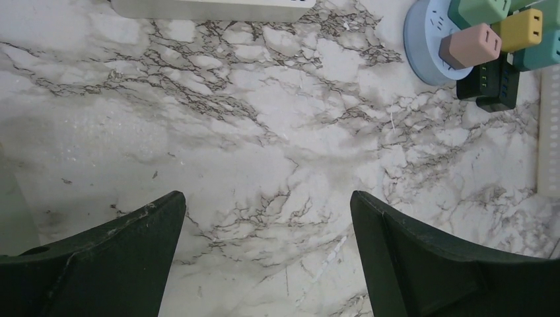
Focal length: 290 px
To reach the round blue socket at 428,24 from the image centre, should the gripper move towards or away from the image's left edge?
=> Away from
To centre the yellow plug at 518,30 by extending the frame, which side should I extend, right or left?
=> Right
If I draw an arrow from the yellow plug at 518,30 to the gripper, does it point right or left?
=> Left
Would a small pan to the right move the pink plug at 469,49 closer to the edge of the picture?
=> No
